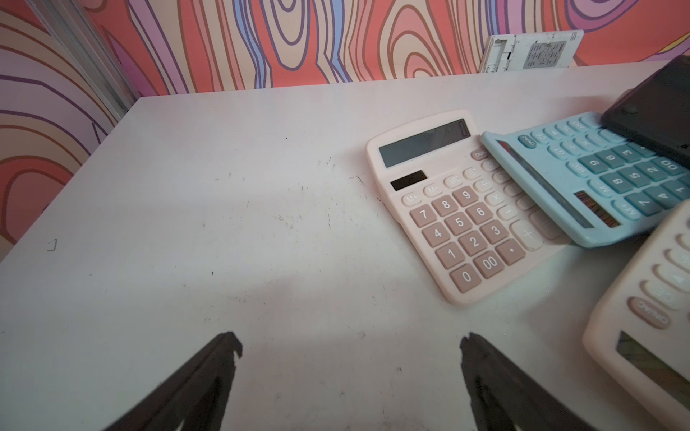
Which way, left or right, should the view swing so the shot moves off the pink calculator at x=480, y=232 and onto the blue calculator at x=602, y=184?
right

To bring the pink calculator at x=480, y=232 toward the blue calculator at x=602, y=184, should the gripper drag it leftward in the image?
no

